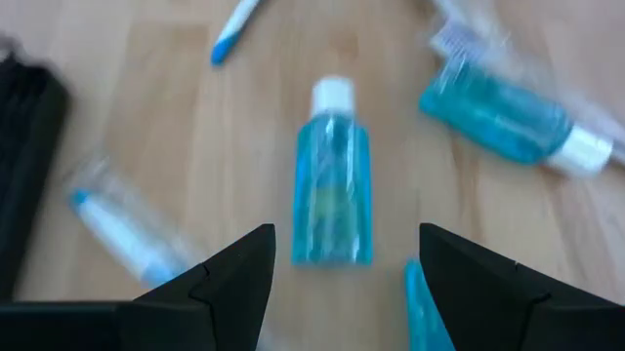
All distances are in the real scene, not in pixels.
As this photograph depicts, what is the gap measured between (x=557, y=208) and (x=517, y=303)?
5.09 inches

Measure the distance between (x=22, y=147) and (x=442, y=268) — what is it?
189 mm

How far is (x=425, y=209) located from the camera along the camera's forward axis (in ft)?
0.517

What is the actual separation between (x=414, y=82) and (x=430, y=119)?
0.026 metres

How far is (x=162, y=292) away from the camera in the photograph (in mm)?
62

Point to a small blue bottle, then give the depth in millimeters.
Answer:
(332, 185), 138 millimeters

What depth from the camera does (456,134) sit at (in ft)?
0.567

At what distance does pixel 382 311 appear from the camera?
0.140 m

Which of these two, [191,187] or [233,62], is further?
[233,62]

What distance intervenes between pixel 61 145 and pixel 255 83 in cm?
10.8

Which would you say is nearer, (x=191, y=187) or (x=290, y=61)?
(x=191, y=187)

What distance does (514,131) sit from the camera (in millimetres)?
156

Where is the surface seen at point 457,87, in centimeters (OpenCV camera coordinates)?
(7.4, -4.8, 16.4)

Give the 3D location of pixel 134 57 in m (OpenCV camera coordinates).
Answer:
(-0.108, -0.073, 0.188)

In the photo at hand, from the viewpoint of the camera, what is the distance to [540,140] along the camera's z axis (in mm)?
153

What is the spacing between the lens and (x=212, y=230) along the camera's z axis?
0.498ft

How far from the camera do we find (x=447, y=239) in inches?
3.52

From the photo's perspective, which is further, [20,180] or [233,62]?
[233,62]
